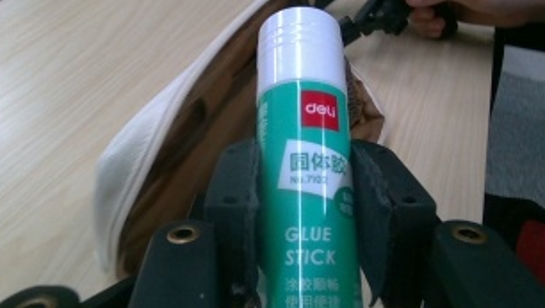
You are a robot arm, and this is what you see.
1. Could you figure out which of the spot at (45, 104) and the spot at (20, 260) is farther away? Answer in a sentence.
The spot at (45, 104) is more distant.
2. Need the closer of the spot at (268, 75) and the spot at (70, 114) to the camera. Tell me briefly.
Going with the spot at (268, 75).
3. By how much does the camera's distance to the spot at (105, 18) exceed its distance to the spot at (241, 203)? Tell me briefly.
Estimated 317 millimeters.
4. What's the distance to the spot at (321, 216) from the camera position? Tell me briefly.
89 millimeters from the camera.
